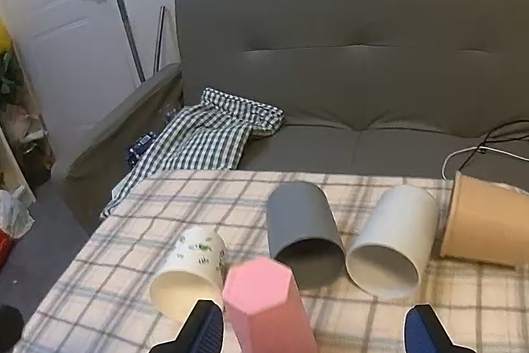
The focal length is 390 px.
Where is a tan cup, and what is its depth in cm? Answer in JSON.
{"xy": [489, 224], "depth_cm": 33.2}
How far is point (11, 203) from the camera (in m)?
1.343
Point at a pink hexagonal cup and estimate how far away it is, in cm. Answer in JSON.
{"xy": [271, 322], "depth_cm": 25.7}
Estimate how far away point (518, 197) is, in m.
0.341
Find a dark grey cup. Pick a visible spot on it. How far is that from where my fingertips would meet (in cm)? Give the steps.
Where the fingertips would meet: at (318, 316), depth ≈ 12.9 cm
Dark grey cup: at (303, 229), depth ≈ 34.7 cm
Ahead = object depth − fingertip depth = 34.7 − 12.9 = 21.8 cm
Right of the fingertips ≈ -1.1 cm
Down from the fingertips ≈ -1.9 cm
Total distance = √(ahead² + right² + down²) = √(21.8² + (-1.1)² + (-1.9)²) = 21.9 cm
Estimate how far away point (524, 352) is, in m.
0.289
